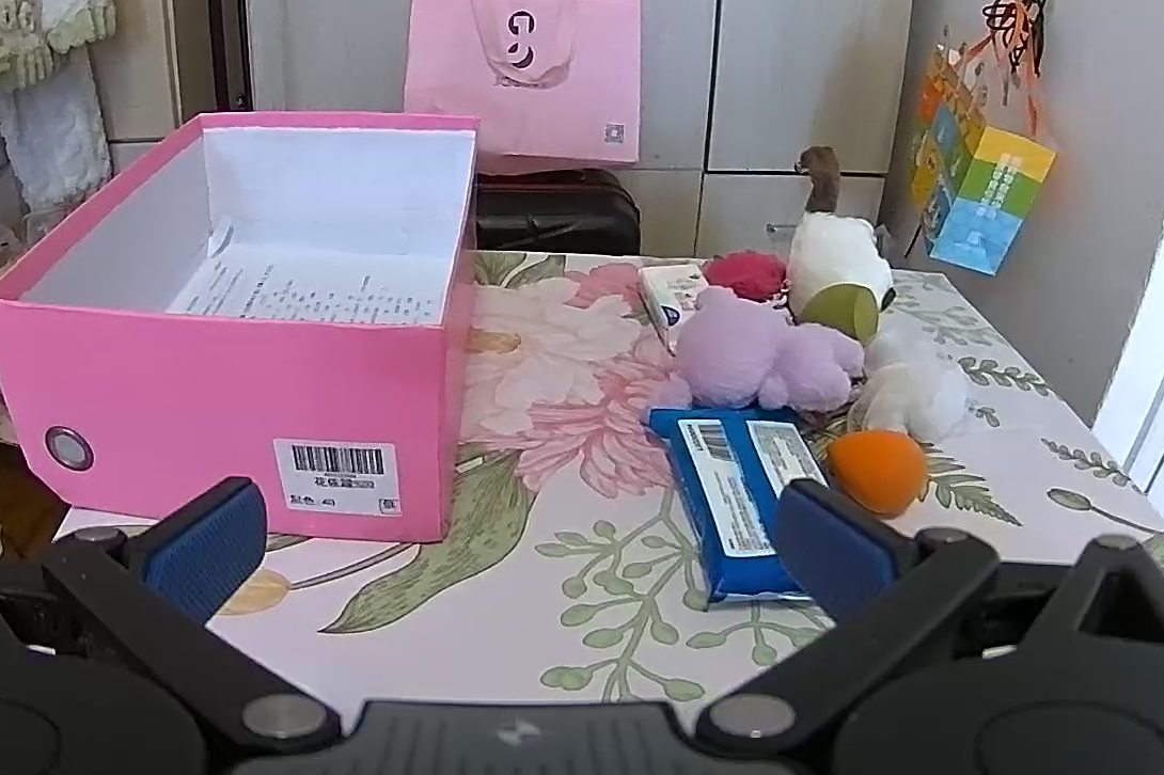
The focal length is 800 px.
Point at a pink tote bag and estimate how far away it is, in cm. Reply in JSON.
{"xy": [521, 68], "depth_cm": 103.3}
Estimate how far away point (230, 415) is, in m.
0.298
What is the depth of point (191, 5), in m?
1.219
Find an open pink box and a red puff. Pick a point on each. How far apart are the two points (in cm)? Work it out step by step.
Open pink box: pixel (249, 378), depth ≈ 28.9 cm
Red puff: pixel (745, 271), depth ≈ 50.2 cm
Gap in the image plane ≈ 25.5 cm
Depth gap = 50.2 - 28.9 = 21.3 cm
Distance = √(gap in the image plane² + depth gap²) = √(25.5² + 21.3²) = 33.2 cm
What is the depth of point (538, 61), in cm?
103.2
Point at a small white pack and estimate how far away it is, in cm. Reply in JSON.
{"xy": [671, 287], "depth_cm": 51.6}
